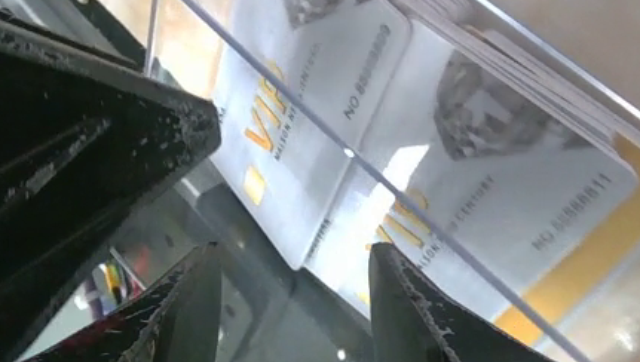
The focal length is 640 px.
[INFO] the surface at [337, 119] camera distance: 0.151 m.
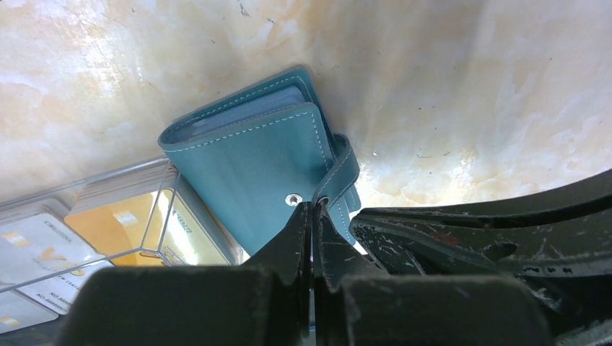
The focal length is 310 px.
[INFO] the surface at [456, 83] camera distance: 0.161 m.
